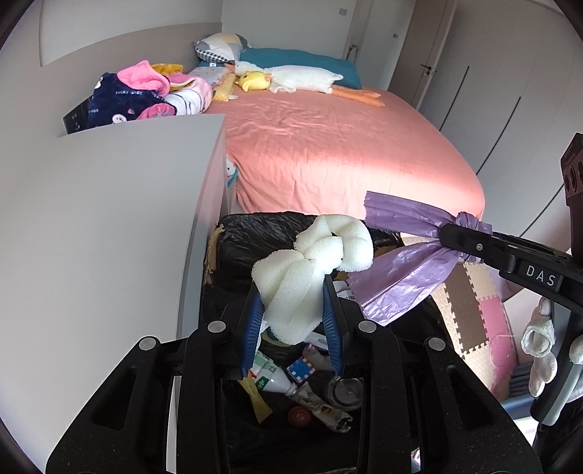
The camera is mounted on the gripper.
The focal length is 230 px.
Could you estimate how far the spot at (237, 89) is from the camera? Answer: Roughly 1.231 m.
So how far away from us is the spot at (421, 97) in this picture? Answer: That's 1.980 m.
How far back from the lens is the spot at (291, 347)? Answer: The depth is 0.432 m.
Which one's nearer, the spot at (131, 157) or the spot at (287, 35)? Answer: The spot at (131, 157) is closer.
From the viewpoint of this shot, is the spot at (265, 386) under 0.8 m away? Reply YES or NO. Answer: YES.
